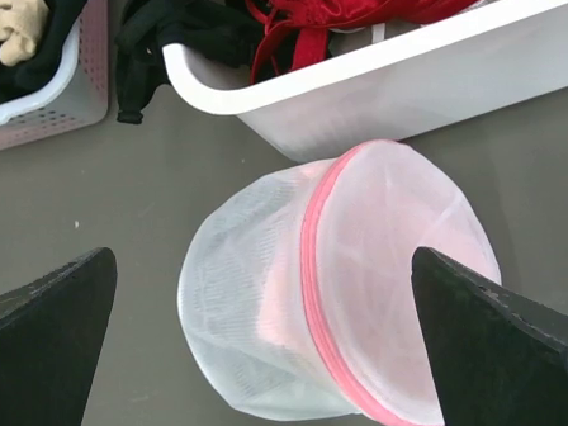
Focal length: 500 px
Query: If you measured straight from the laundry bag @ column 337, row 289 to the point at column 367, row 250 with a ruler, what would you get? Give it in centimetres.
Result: 3.2
